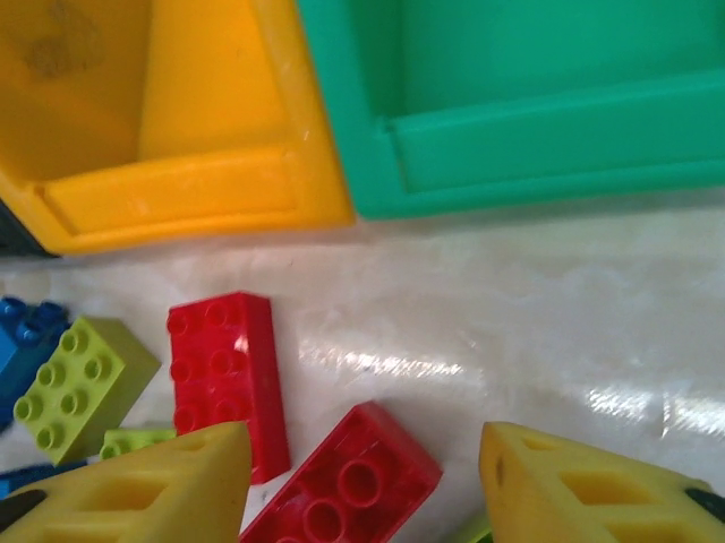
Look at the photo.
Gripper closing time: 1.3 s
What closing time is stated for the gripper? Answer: The stated closing time for the gripper is 1.3 s.
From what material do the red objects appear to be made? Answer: They appear to be made of plastic.
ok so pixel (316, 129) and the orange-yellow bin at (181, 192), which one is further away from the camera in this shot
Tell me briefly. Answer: The orange-yellow bin at (181, 192).
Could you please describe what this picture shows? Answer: The picture shows red, lime green and blue toy bricks on a shiny pale surface in front of an orange-yellow bin and a green bin, with two yellow gripper fingers at the lower edge.
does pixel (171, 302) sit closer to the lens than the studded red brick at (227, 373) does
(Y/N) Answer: N.
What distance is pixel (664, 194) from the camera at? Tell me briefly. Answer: Approximately 5.3 inches.
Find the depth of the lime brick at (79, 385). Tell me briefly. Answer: Roughly 6.6 inches.
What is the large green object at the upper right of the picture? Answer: A green bin
